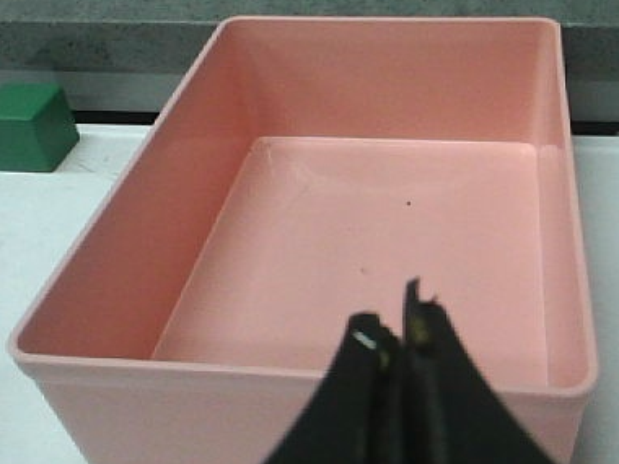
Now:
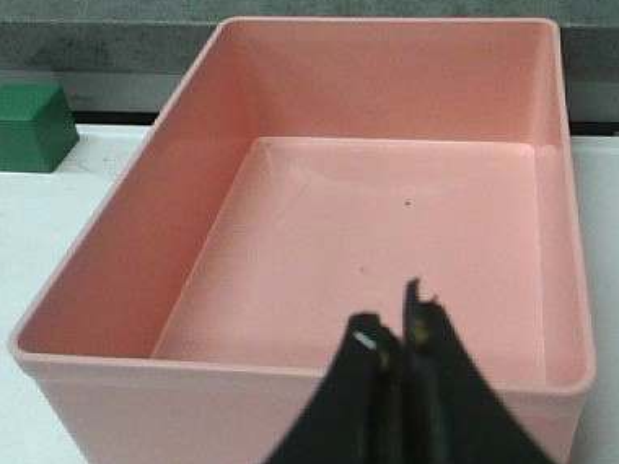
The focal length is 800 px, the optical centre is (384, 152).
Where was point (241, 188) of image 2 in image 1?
[242, 187]
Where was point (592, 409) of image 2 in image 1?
[593, 411]
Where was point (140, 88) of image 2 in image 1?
[142, 87]
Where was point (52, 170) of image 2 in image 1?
[53, 169]
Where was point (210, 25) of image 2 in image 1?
[211, 24]
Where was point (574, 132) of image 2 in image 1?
[575, 132]
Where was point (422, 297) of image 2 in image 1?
[422, 297]
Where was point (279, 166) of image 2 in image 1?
[280, 166]
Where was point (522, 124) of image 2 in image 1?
[523, 124]
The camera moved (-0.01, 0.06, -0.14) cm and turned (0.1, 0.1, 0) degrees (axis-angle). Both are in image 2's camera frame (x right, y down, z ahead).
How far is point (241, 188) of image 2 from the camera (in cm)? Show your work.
Same point in image 1: (242, 187)
Lens distortion: small
Without the rotation = (242, 187) rotated by (-0.1, -0.1, 0) degrees = (241, 188)
Parallax in x = 241 - 241 = 0 px, too small to triangulate
Estimated depth ≈ 57.3 cm
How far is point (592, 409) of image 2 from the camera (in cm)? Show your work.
Same point in image 1: (593, 411)
Lens distortion: small
Without the rotation = (593, 411) rotated by (-0.1, -0.1, 0) degrees = (592, 412)
Parallax in y = 412 - 409 = 3 px, too small to triangulate
Estimated depth ≈ 41.2 cm
